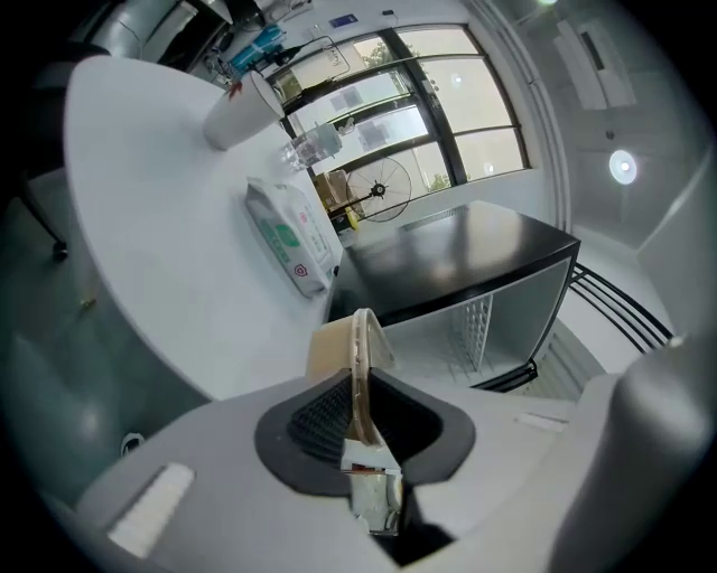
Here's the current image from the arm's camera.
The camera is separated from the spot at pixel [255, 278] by 18cm.
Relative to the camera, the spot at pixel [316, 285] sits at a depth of 25cm.
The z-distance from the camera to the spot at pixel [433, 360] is 51cm.
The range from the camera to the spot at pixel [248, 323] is 15cm.
